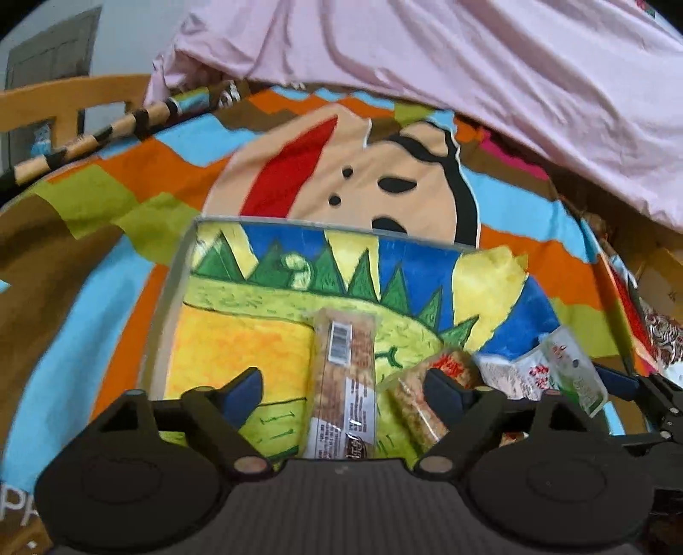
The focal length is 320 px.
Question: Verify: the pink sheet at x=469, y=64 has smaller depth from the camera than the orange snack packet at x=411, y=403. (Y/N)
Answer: N

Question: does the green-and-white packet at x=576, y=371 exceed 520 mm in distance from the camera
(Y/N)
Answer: N

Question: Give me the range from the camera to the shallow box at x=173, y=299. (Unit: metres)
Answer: 0.204 m

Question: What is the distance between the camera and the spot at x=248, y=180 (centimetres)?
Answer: 29.3 cm

